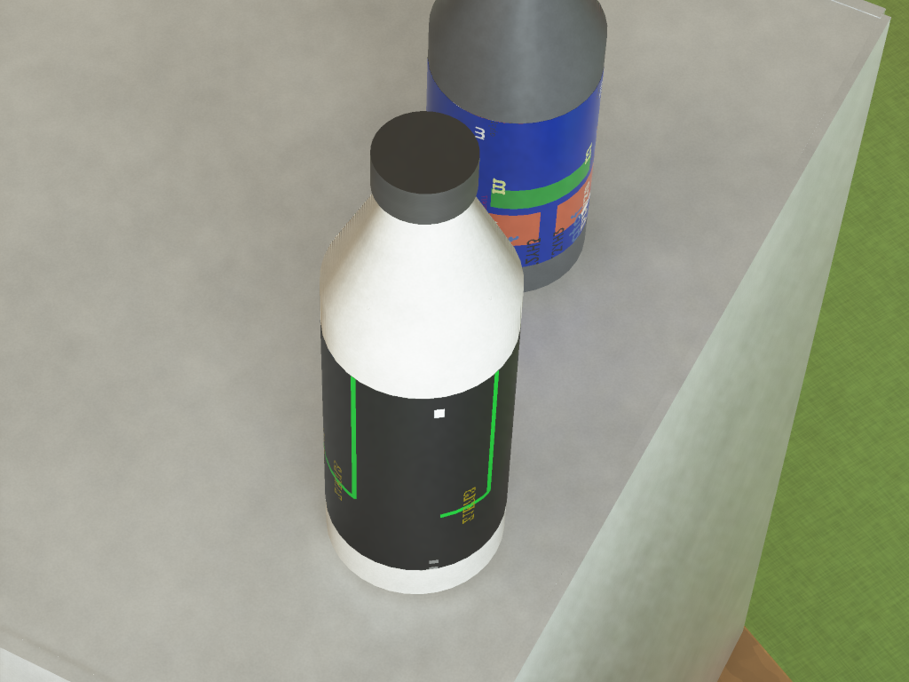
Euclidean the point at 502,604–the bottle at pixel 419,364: 0.130 m
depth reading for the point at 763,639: 2.373 m
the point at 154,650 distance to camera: 0.783 m
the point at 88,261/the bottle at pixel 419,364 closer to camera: the bottle at pixel 419,364
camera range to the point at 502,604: 0.797 m
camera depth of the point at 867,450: 2.509 m
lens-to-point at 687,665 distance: 1.177 m
